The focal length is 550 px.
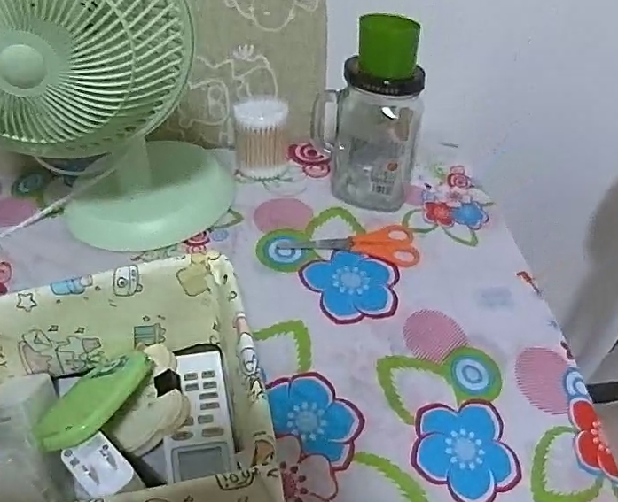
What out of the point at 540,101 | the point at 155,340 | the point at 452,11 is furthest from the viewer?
the point at 540,101

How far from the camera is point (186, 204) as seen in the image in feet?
1.666

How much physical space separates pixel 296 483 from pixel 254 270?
7.81 inches

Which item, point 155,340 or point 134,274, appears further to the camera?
point 155,340

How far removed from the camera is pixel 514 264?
19.54 inches

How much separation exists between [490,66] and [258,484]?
22.00 inches

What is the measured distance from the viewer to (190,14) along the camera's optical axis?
1.081 feet

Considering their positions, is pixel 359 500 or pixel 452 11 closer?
pixel 359 500

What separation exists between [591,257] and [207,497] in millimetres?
822

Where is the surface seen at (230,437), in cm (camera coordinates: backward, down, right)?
(-31.6, 11.3, -4.7)

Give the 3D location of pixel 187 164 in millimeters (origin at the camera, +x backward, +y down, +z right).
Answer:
(-548, -92, -121)

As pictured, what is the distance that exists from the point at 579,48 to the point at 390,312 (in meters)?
0.448

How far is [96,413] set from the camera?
0.273 meters

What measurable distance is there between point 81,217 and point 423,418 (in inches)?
14.29

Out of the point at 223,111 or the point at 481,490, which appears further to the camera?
the point at 223,111

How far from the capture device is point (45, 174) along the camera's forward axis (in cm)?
58.2

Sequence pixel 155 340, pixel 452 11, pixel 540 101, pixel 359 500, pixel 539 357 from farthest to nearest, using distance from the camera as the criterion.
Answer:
pixel 540 101 > pixel 452 11 > pixel 539 357 > pixel 155 340 > pixel 359 500

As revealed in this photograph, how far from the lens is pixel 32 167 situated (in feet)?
1.927

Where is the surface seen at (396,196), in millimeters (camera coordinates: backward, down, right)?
(-521, -54, 84)

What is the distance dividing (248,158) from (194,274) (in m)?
0.253

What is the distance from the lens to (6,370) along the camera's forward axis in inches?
13.08

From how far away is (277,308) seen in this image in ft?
1.428

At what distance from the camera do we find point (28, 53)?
0.304 m
